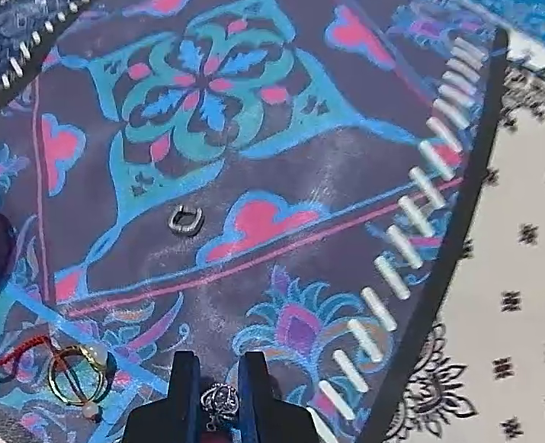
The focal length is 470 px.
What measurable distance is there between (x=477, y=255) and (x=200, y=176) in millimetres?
93

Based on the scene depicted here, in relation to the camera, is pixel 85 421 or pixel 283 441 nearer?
pixel 283 441

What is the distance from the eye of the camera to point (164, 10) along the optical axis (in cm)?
20.1

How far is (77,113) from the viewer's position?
18.0 centimetres

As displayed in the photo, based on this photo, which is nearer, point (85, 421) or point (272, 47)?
point (85, 421)

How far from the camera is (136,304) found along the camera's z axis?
0.454 ft

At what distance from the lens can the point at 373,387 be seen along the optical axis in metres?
0.125

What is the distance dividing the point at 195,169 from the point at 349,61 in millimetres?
70

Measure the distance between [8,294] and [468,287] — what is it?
0.148m

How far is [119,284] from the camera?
0.142m

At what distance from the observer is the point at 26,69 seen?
200mm

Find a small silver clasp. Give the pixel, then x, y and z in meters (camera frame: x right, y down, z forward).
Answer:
(184, 220), at (-0.029, 0.000, 0.151)

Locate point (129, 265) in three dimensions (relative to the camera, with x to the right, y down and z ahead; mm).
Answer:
(-45, 14, 145)

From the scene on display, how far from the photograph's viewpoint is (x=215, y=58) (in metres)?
0.177

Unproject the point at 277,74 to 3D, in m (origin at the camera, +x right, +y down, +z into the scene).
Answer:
(0.003, -0.053, 0.166)

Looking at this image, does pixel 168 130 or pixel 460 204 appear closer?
pixel 460 204

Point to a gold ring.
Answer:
[75, 374]

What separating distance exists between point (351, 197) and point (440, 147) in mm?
35

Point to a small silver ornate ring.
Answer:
(220, 402)

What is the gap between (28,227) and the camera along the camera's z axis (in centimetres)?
15.4
